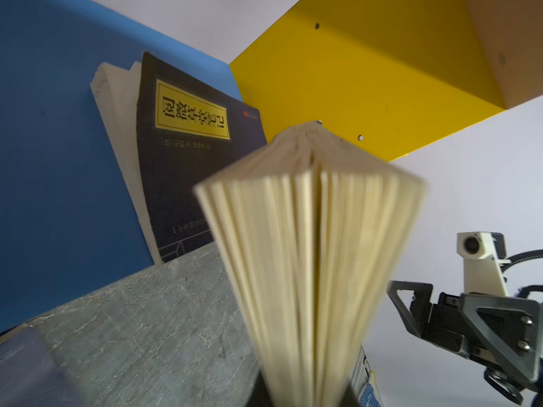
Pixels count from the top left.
Now find how far the surface at (186, 233) is from the surface at (177, 238). [cm] Answer in JSON.
=> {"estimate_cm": 0.7}
the surface at (177, 238) or the surface at (316, 105) nearer to camera
Answer in JSON.
=> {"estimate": "surface at (177, 238)"}
How far is the surface at (167, 314) from me, looking through this camera? [cm] Answer in JSON.
=> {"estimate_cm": 31.1}
How far is the surface at (79, 231) from me, looking through this camera? [cm] Answer in JSON.
=> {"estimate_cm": 14.9}
In the actual world, the surface at (316, 105) is how far from the surface at (167, 314)? [cm] Answer in JSON.
=> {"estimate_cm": 30.0}
Where along the depth axis is the surface at (457, 112), counting from the camera? [cm] Answer in JSON.
=> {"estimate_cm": 20.2}
how far away is the surface at (186, 233) from the camera in this shot
[cm] Answer in JSON.
=> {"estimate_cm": 18.4}
distance camera the surface at (411, 20)
[cm] Answer in JSON.
=> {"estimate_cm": 20.9}
